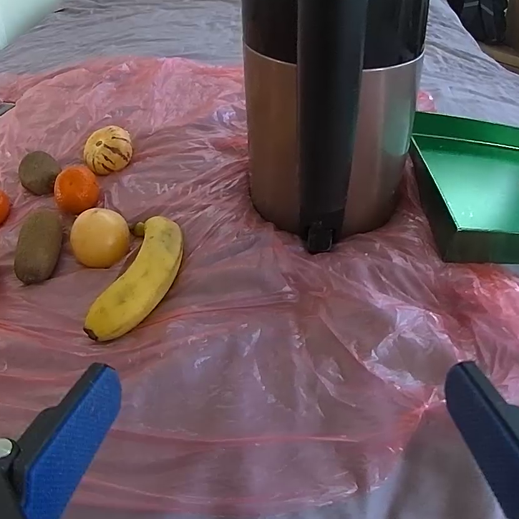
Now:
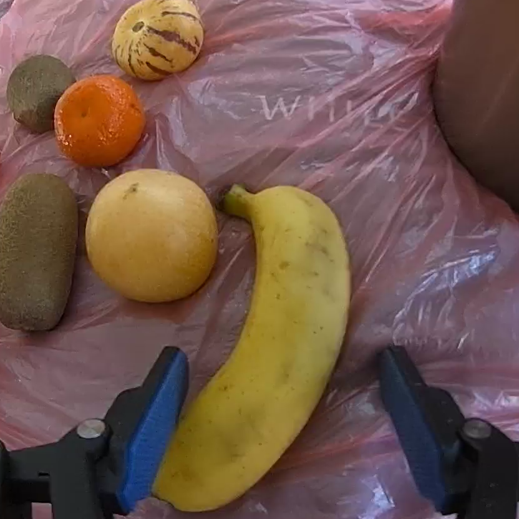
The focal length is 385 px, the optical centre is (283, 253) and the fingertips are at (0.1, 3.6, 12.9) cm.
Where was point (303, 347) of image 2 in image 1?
[154, 264]
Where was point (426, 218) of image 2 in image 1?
[226, 230]
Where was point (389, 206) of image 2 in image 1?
[208, 226]
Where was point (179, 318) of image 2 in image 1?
[109, 270]
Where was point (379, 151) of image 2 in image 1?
[208, 205]
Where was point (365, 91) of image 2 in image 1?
[208, 179]
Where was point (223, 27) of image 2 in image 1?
[142, 147]
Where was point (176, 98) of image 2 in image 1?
[115, 183]
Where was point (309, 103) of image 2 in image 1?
[179, 186]
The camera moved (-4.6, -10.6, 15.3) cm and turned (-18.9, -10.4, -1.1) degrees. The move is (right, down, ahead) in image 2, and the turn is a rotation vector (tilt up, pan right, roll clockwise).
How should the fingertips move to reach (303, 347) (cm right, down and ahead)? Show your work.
In image 1: (154, 264)
Lens distortion: small
With the camera's turn undone = (154, 264) rotated by (18.9, 10.4, 1.1) degrees = (226, 134)
Shift in y = 134 − 347 = -213 px
Pixels from centre = 134 − 253 = -119 px
Depth = (focal length × move down − pixels from centre × move ahead) ÷ shift = (385 × (-10.6) − (-119) × 15.3) ÷ (-213) = (-4081 − (-1820.7)) ÷ (-213) = -2260.3 ÷ (-213) = 10.6 cm
Right of the camera = (x − centre x) × depth ÷ focal length = (303 − 283) × 10.6 ÷ 385 = 0.6 cm
Down from the camera = (y − centre y) × depth ÷ focal length = (347 − 253) × 10.6 ÷ 385 = 2.6 cm
Offset = (right, down, depth) − fingertips = (0.6, 2.6, 10.6) − (0.1, 3.6, 12.9) = (0.5, -1.0, -2.3) cm
Would closing now pinch that exact spot? maybe
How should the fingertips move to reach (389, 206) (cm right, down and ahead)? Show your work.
In image 1: (208, 226)
Lens distortion: small
With the camera's turn undone = (208, 226) rotated by (18.9, 10.4, 1.1) degrees = (278, 91)
Shift in y = 91 − 206 = -115 px
Pixels from centre = 91 − 253 = -162 px
Depth = (focal length × move down − pixels from centre × move ahead) ÷ shift = (385 × (-10.6) − (-162) × 15.3) ÷ (-115) = (-4081 − (-2478.6)) ÷ (-115) = -1602.4 ÷ (-115) = 13.9 cm
Right of the camera ≈ 4.0 cm
Down from the camera ≈ -1.7 cm
Offset = (right, down, depth) − fingertips = (4.0, -1.7, 13.9) − (0.1, 3.6, 12.9) = (3.9, -5.3, 1.0) cm
Would closing now pinch that exact spot? no
